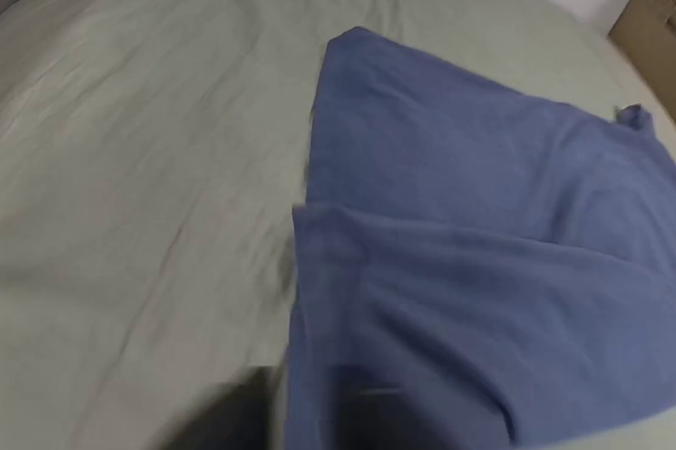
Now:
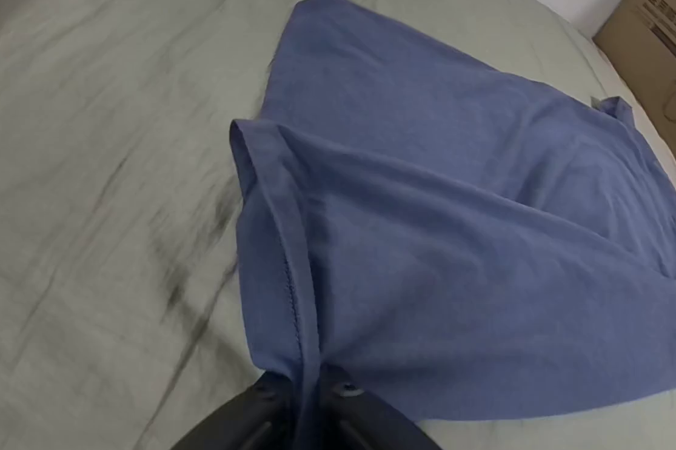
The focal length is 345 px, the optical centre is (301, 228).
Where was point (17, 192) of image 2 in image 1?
[76, 260]
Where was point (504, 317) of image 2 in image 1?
[541, 349]
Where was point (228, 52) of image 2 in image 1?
[267, 101]
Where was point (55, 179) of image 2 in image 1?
[114, 245]
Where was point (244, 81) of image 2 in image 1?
[288, 132]
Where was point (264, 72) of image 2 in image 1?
[306, 121]
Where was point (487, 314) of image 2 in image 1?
[527, 349]
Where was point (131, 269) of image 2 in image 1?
[204, 334]
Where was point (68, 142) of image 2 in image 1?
[121, 205]
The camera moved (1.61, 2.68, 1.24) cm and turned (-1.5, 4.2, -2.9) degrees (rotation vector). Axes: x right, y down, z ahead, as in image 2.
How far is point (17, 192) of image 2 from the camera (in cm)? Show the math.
Match in image 1: (76, 260)
Lens distortion: too large to triangulate
Depth: about 14.9 cm
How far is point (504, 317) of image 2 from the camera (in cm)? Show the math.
Match in image 1: (541, 349)
Lens distortion: too large to triangulate
Depth: about 17.1 cm
